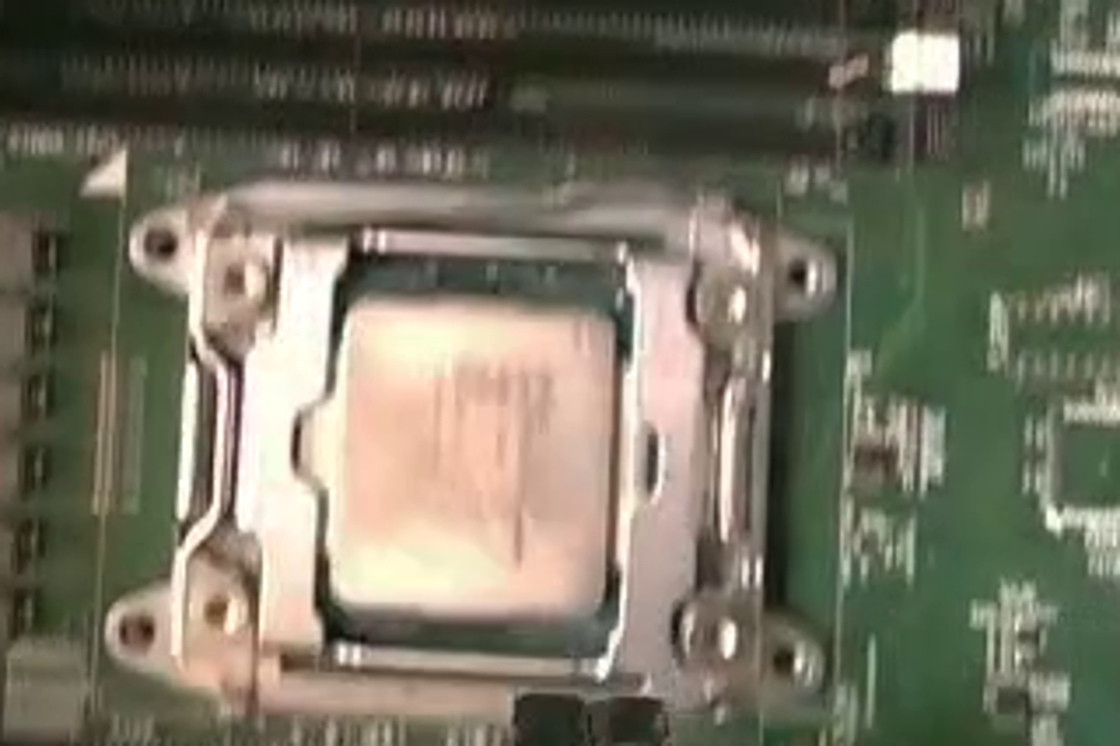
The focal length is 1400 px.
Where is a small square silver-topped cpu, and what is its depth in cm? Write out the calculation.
Pixel: (474, 453)
Endpoints: (469, 299), (469, 618)
Span in pixels = 618 - 299 = 319 px
Actual span ≈ 4.4 cm
Distance from the camera = focal length · actual span / span in pixels = 1400 · 4.4 / 319 = 19.3 cm
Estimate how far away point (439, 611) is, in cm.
19.3
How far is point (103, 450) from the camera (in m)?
0.201
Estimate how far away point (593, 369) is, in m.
0.195
